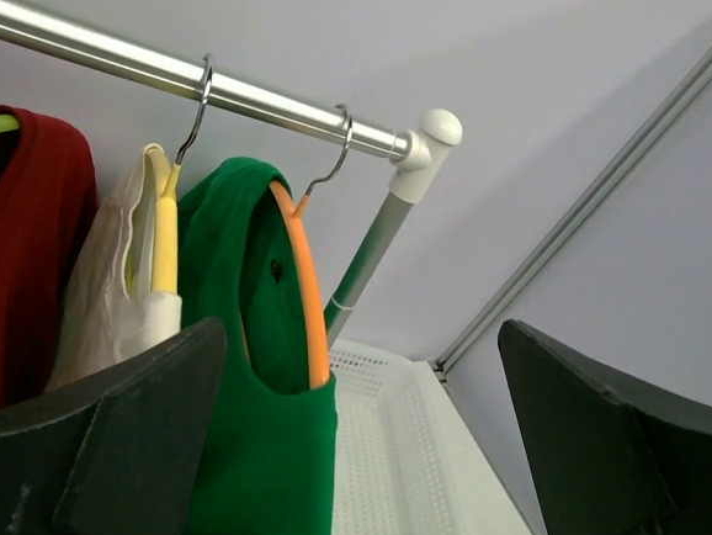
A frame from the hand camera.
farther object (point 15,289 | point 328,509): point 15,289
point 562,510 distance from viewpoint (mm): 102
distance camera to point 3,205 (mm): 292
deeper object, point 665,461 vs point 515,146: point 515,146
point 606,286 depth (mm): 838
